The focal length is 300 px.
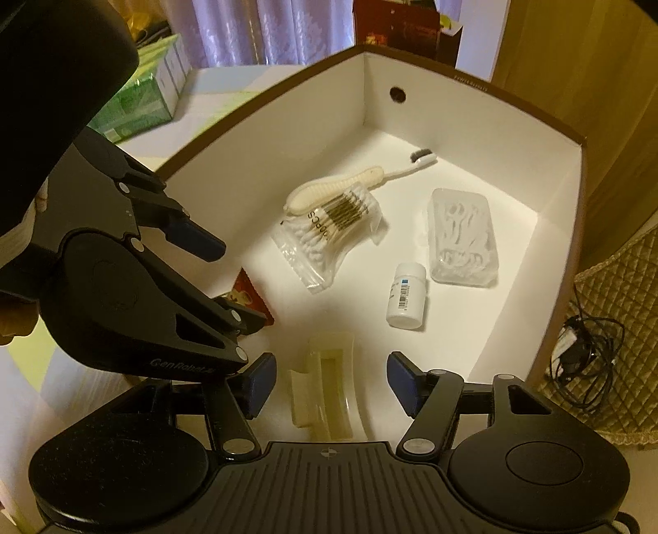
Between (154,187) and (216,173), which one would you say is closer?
(154,187)

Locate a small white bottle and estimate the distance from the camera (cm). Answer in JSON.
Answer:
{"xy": [407, 296], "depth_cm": 21.8}

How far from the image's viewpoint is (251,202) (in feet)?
0.889

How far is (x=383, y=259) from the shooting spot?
26.4 cm

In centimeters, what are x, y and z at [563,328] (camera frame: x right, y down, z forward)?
(44.7, 8.1, 45.6)

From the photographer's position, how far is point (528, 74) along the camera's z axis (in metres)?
0.324

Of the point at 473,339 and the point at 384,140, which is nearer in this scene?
the point at 473,339

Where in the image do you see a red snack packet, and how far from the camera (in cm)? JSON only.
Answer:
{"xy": [247, 294], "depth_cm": 23.4}

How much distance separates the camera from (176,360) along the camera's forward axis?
0.089 metres

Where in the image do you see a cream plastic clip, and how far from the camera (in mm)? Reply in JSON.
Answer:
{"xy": [329, 394], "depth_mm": 191}

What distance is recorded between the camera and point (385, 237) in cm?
27.4

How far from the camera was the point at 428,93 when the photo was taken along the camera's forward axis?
0.841 feet

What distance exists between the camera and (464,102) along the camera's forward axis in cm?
23.8

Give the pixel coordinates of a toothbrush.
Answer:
(350, 183)

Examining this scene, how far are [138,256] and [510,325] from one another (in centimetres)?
22.0

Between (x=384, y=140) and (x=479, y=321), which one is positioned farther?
(x=384, y=140)

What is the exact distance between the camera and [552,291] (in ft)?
0.450

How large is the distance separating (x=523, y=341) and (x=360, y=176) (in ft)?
0.708

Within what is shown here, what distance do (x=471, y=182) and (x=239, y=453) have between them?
33.4cm

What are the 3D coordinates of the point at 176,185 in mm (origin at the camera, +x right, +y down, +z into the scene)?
(-107, -71, 191)

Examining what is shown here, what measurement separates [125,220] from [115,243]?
19 mm
